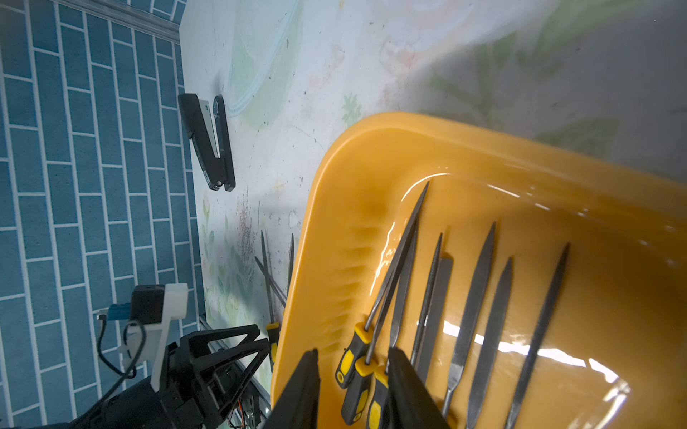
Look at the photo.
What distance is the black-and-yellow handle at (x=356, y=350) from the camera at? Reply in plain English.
That's 0.188 metres.
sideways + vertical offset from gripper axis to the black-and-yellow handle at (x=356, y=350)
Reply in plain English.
You'd move 0.008 metres to the right and 0.081 metres down.
